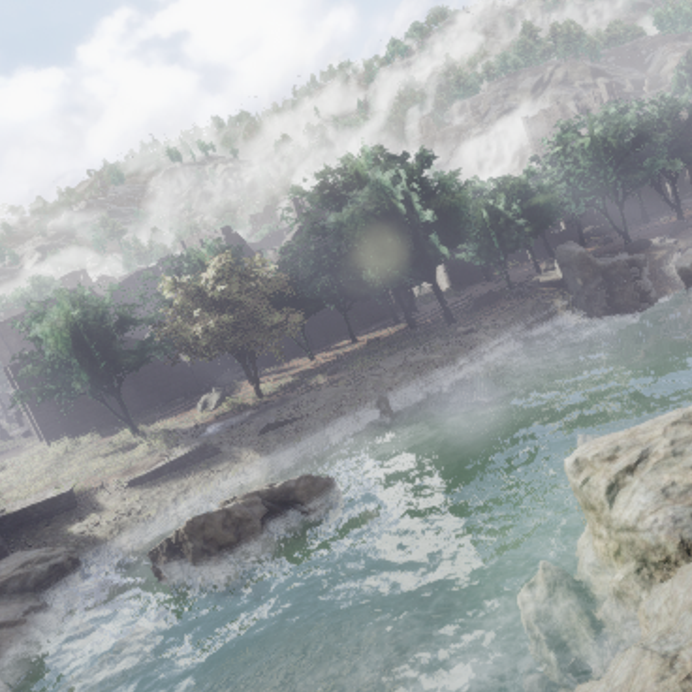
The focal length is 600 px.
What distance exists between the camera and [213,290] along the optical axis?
3364cm

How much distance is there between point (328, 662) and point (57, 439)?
3316 cm

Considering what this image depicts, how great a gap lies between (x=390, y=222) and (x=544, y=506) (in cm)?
2398

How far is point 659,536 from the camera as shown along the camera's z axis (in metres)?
9.77

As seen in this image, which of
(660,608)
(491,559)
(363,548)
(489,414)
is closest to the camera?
(660,608)

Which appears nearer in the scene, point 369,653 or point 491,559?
point 369,653

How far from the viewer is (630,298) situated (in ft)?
123

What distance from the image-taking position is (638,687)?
7.12 m

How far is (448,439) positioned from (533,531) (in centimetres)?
836

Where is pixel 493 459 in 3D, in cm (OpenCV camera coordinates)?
(549, 414, 2167)

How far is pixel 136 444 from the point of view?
32.8 metres

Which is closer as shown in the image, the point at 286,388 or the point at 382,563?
the point at 382,563

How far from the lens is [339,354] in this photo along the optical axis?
41.9m

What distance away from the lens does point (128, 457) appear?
30.4 metres

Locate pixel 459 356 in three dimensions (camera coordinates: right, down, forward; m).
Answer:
(6.57, 0.55, 33.49)

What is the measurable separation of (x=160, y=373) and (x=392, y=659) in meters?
35.4

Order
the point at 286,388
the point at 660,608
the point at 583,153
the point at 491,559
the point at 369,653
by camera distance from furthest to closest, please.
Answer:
the point at 583,153 → the point at 286,388 → the point at 491,559 → the point at 369,653 → the point at 660,608

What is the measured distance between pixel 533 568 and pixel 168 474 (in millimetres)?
18039

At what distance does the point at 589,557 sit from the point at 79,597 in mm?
16108

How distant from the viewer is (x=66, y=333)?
107 feet

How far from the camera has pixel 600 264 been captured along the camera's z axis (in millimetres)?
39380

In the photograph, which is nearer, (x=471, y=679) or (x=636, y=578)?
(x=636, y=578)

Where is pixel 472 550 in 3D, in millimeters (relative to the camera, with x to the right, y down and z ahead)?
(3573, 5589, 16475)
